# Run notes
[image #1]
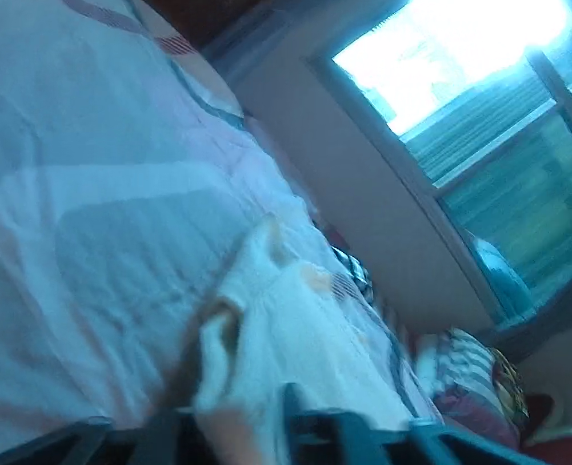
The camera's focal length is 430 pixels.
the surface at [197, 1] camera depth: 6ft.
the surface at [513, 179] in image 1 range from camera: 7ft.
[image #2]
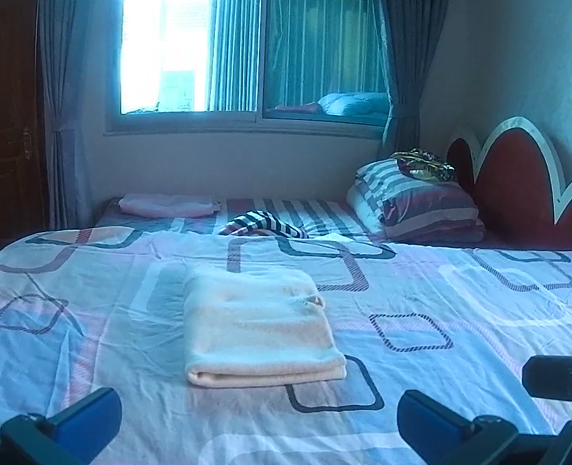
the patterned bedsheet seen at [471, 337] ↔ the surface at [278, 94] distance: 7ft.
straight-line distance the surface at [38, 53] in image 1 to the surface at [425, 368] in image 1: 6ft.
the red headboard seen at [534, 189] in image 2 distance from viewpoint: 6ft.
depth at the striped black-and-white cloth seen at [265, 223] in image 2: 5ft.
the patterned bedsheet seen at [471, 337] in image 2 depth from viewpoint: 2ft.
